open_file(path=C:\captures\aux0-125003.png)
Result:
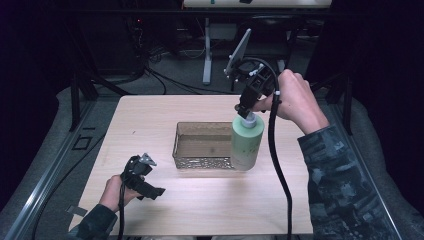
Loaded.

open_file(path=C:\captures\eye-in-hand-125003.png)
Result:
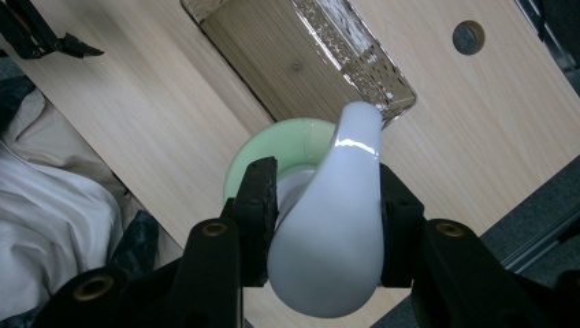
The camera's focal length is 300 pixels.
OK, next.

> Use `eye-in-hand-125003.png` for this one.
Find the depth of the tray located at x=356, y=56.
16.2 inches
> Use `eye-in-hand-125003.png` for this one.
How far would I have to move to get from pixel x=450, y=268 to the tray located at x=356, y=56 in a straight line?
15.6 inches
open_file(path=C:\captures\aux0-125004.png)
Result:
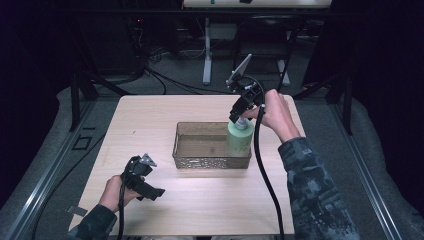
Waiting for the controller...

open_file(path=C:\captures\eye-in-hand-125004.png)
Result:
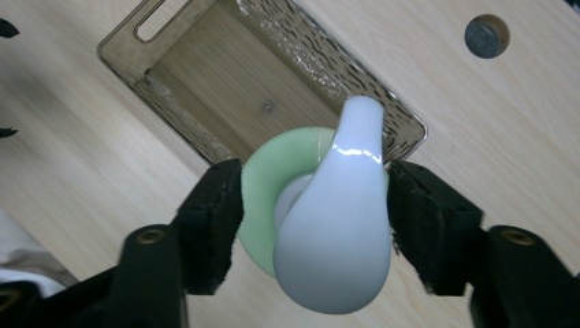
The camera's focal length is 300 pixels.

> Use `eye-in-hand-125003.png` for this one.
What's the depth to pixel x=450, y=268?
2.4 inches
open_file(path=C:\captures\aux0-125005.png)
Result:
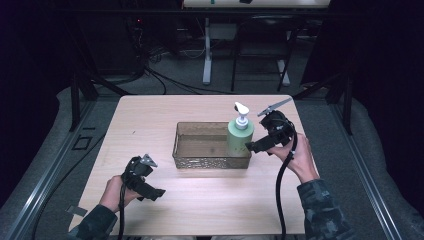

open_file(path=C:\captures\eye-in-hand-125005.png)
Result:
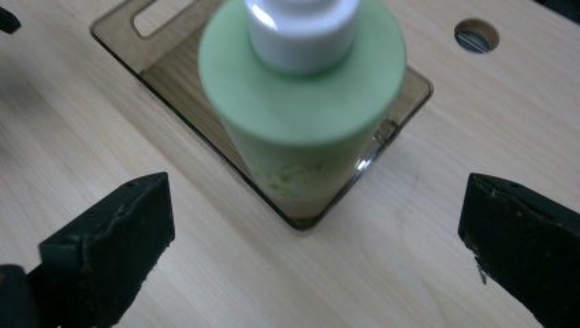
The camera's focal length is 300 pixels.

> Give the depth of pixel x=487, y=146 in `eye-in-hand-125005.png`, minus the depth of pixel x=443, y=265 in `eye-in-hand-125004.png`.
8.6 inches
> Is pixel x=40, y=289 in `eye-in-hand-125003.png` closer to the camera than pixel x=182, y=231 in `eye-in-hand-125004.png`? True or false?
False
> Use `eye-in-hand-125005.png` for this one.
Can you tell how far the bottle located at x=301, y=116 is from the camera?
4.3 inches
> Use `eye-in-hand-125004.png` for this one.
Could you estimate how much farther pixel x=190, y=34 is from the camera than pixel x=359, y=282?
8.8 inches
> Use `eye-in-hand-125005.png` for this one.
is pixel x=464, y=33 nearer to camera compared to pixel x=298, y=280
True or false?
False
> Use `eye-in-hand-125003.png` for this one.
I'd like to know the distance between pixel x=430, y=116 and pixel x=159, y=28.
15.7 inches
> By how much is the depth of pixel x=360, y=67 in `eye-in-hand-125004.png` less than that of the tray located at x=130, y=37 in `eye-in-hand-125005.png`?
1.5 inches
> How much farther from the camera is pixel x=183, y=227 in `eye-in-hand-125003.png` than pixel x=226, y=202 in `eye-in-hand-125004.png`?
13.6 inches
